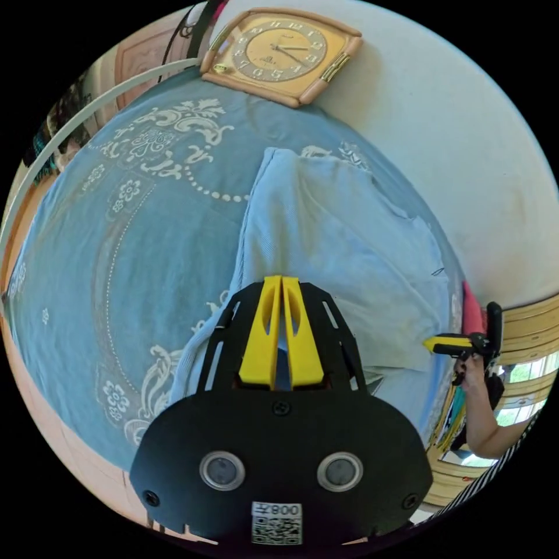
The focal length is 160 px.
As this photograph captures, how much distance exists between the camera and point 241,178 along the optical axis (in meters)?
0.18

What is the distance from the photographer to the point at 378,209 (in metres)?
0.26

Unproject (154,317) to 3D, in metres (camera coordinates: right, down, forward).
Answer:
(-0.121, 0.031, 0.125)

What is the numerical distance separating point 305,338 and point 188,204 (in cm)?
17.9

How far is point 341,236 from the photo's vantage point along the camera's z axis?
21.0 cm

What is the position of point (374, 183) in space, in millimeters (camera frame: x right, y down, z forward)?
(201, -220, 280)

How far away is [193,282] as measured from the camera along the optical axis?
0.14 m

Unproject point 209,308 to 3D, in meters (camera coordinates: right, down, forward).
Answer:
(-0.069, 0.022, 0.146)

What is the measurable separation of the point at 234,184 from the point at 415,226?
0.42m

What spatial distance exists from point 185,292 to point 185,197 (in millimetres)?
109

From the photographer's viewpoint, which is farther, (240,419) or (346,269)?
(346,269)

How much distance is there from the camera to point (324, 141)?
0.822 ft

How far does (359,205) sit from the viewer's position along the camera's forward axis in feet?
0.79

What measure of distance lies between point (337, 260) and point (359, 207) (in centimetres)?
12.3

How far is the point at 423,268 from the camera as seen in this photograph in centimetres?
29.7

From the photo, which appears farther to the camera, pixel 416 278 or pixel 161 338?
pixel 416 278

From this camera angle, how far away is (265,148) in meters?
0.20

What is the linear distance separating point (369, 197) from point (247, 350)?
1.072 feet

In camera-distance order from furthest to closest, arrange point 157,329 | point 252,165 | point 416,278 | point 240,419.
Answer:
1. point 416,278
2. point 252,165
3. point 157,329
4. point 240,419

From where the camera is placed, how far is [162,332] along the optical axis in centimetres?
12.5

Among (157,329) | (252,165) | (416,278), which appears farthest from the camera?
(416,278)

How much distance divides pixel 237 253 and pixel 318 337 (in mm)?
119

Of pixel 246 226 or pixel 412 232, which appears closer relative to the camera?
pixel 246 226
